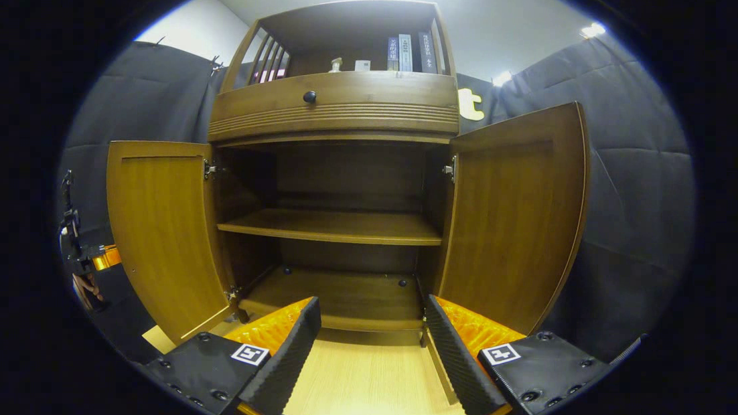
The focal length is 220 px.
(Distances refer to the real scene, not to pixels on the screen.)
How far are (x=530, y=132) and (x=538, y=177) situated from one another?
0.171ft

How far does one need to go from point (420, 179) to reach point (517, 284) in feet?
1.97

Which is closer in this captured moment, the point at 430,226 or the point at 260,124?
the point at 260,124

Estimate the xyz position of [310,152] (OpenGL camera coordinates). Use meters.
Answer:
(-0.210, 0.224, -0.728)

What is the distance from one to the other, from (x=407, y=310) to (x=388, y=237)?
1.024ft

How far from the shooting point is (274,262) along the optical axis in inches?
30.76

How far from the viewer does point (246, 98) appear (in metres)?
0.37

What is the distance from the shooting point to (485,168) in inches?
10.17

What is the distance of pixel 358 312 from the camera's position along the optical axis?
545 millimetres

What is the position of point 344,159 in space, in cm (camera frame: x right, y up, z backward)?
(-8.6, 19.0, -73.1)

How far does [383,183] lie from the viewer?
74.4 centimetres

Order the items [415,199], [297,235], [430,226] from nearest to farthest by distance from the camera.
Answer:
[297,235]
[430,226]
[415,199]

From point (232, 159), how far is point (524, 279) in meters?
0.66

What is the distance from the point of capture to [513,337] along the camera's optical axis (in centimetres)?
7.0

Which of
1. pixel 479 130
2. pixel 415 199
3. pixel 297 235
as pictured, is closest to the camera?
pixel 479 130

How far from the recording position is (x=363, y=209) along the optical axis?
75.2 centimetres

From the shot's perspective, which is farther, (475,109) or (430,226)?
(475,109)

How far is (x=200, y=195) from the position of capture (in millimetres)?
377

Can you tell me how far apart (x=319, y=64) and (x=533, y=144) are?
85.0 cm

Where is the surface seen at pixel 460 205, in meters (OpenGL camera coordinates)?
(0.157, 0.005, -0.347)

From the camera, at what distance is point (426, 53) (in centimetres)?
43.1

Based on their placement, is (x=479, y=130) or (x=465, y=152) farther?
(x=465, y=152)

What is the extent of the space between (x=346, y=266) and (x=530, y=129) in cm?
79.0
